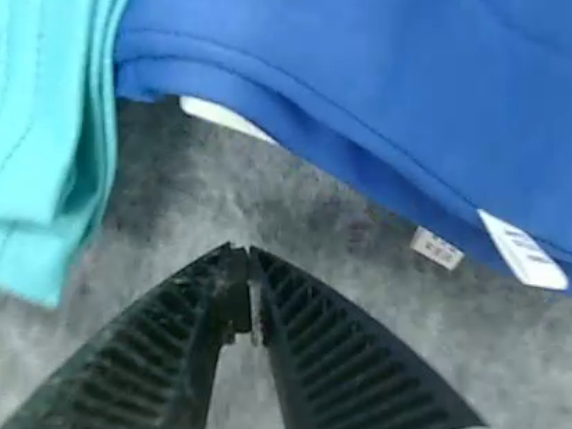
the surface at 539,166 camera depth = 0.14 m
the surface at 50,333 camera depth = 0.15 m
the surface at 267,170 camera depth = 0.16 m
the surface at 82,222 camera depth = 0.13 m
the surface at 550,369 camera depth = 0.18 m
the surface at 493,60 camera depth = 0.13 m
